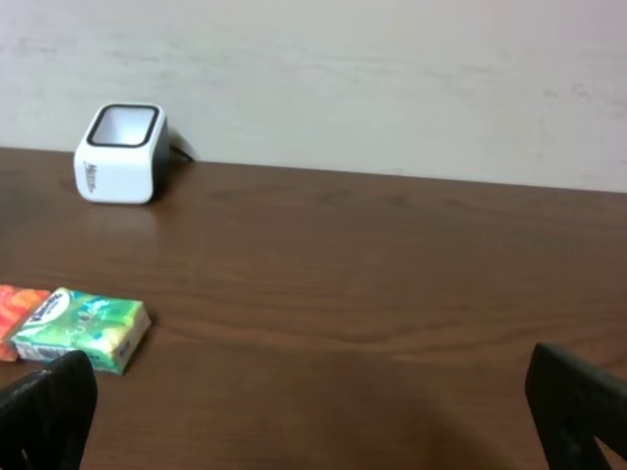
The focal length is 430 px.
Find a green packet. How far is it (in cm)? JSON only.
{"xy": [93, 324], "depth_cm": 28.6}
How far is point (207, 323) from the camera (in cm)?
33.6
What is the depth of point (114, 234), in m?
0.440
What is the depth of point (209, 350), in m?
0.312
